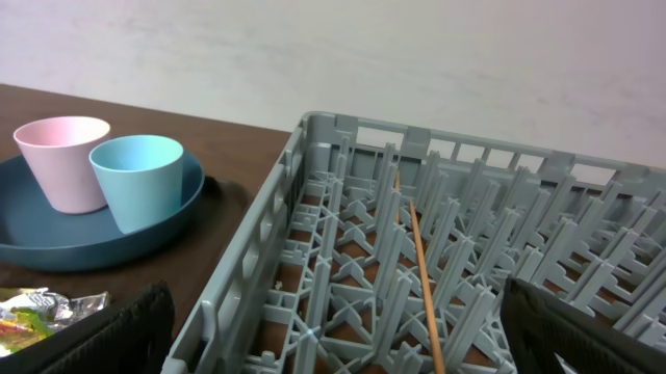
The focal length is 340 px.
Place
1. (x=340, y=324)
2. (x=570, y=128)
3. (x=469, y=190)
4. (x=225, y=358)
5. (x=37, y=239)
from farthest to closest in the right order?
(x=570, y=128) → (x=469, y=190) → (x=37, y=239) → (x=340, y=324) → (x=225, y=358)

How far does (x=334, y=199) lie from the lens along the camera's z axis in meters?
0.36

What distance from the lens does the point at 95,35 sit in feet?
1.90

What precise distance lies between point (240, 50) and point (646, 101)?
0.65 m

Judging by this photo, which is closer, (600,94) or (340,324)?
(340,324)

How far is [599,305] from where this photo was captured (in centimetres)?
32.9

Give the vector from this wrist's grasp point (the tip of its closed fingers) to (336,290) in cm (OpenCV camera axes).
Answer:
(0.6, 5.6, 19.8)

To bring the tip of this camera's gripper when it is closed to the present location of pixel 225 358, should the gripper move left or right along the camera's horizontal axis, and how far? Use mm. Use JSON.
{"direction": "left", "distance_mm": 60}

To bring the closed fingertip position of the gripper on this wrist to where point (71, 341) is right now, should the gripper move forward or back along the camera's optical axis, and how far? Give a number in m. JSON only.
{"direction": "back", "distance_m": 0.033}

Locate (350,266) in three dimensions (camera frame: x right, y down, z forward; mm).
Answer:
(19, 75, 313)

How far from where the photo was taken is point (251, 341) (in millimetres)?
245

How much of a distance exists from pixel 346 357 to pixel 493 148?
11.95 inches

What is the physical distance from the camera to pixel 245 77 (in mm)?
581

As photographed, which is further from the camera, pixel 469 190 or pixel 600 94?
pixel 600 94

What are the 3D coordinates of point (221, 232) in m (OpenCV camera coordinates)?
(-0.116, 0.050, 0.360)

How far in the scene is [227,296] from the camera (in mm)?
203

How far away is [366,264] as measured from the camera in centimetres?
33.1

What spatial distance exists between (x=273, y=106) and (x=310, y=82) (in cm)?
8.1

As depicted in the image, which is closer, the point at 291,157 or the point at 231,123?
the point at 291,157

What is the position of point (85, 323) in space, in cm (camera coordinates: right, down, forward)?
(-5.0, 2.8, 6.8)

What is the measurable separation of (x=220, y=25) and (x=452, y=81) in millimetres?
386

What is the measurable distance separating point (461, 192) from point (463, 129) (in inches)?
7.17

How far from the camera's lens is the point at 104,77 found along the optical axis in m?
0.61

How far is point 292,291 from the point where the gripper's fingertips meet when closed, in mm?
220

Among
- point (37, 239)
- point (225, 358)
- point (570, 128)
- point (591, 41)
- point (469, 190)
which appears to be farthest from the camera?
point (570, 128)

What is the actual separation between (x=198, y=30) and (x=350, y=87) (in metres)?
0.27

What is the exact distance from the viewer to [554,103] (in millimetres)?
536
